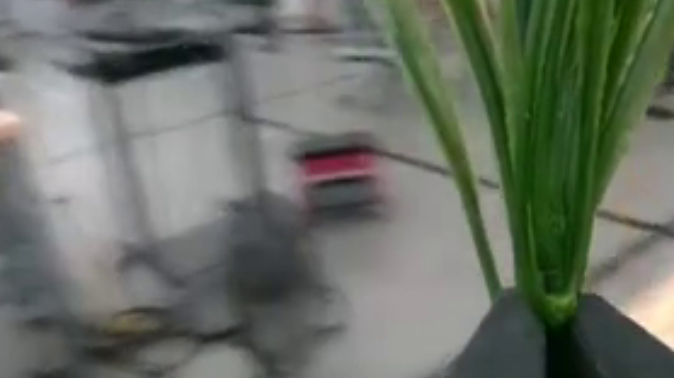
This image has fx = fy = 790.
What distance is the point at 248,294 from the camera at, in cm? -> 235.3 centimeters
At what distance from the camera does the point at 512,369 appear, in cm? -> 7.7 centimeters
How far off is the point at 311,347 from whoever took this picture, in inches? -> 100.0 inches
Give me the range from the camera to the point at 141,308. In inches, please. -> 114.8 inches
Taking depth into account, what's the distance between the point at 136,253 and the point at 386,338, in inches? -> 47.0 inches
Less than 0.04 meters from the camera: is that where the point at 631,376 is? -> no
